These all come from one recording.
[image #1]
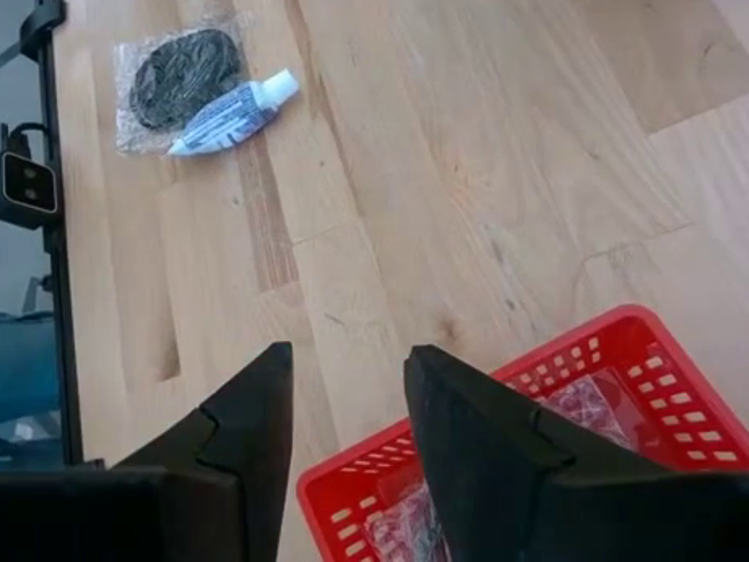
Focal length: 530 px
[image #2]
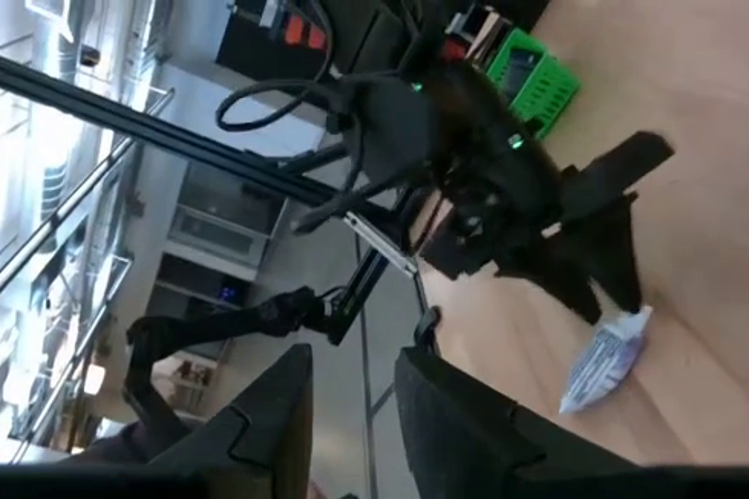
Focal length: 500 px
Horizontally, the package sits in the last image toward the right.
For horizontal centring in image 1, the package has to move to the right.
